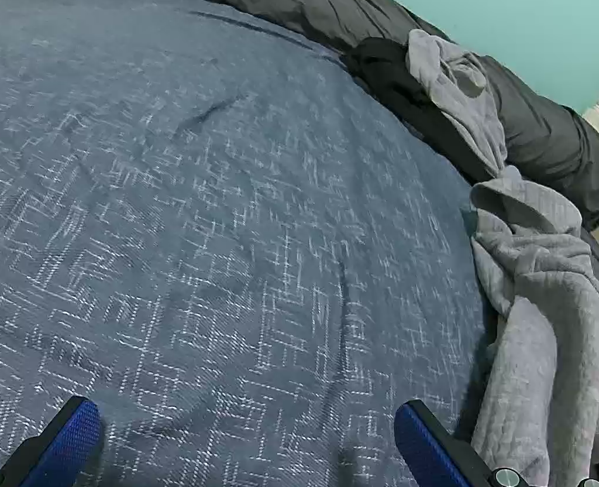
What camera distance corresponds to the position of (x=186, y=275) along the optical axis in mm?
167

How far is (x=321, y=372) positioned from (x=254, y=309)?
0.152ft

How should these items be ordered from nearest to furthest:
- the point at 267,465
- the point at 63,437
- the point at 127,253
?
the point at 63,437, the point at 267,465, the point at 127,253

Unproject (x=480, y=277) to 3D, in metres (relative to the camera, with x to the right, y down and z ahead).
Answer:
(0.181, 0.028, 0.325)

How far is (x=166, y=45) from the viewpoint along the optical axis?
365 mm

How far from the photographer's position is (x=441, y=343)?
0.229 metres

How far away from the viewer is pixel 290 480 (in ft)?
0.421

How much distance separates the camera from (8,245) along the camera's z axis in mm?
127

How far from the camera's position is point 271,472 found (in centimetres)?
12.7

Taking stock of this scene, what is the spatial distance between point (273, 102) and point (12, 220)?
29.1 centimetres

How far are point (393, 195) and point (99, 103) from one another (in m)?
0.273

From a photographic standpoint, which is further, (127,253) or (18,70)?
(18,70)

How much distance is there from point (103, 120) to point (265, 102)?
180 mm

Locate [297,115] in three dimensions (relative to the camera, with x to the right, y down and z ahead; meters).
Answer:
(0.001, -0.137, 0.369)

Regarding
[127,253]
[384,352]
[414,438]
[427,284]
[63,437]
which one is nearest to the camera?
[63,437]

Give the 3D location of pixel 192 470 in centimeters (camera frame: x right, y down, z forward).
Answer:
(-3.9, 8.7, 11.4)

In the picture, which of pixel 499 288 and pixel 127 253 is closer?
pixel 127 253

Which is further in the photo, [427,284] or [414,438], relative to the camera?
[427,284]

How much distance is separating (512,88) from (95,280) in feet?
3.667

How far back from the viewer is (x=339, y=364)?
0.178 metres

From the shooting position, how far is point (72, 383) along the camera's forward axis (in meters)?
0.110

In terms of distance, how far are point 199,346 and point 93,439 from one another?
65mm

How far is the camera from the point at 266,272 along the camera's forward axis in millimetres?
194
